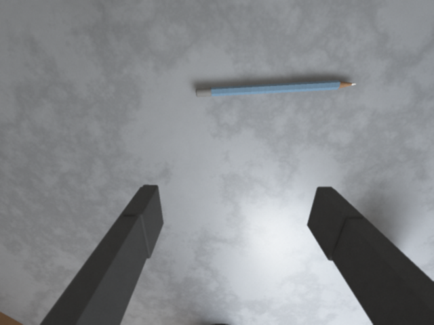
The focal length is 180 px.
Comparing the pencil @ (272, 88) with the surface at (317, 291), the nearer to the camera is the pencil @ (272, 88).
The surface at (302, 51) lies at roughly 6 inches from the camera.
Looking at the surface at (180, 310) and the surface at (332, 146), the camera sits closer to the surface at (332, 146).
In camera coordinates, the surface at (374, 5) has a depth of 6 inches.
Looking through the camera, the surface at (418, 193) is about 8 inches away.
The distance from the camera to the surface at (50, 229) comes out to 10 inches.
Between the surface at (418, 193) and the pencil @ (272, 88), the distance is 8 inches.
